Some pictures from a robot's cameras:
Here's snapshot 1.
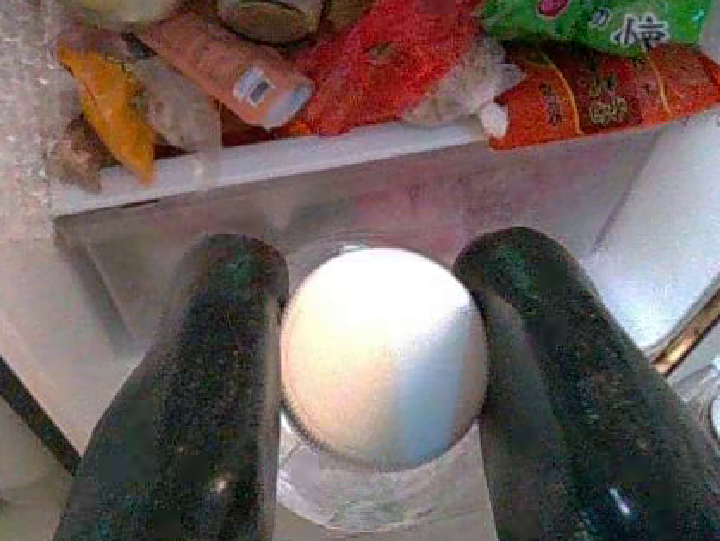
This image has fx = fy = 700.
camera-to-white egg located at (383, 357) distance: 8 centimeters
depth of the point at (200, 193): 52 centimeters
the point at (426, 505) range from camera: 10 centimeters
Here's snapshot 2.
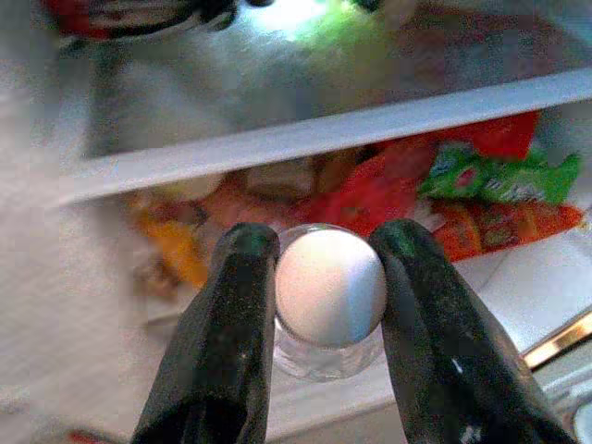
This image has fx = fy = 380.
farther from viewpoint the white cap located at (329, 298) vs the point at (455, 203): The point at (455, 203)
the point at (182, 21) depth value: 41 centimeters
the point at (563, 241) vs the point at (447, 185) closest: The point at (447, 185)
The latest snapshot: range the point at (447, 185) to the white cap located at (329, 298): 39 centimeters
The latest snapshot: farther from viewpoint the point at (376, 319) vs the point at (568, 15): The point at (568, 15)
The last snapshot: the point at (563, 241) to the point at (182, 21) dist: 56 centimeters
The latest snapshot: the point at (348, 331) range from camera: 8 centimeters
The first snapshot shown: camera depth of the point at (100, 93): 47 centimeters
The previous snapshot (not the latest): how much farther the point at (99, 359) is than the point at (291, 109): 10 centimeters
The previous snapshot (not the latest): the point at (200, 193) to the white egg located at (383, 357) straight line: 46 centimeters
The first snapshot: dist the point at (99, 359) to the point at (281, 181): 24 centimeters
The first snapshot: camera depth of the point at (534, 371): 7 centimeters
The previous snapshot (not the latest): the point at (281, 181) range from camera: 54 centimeters
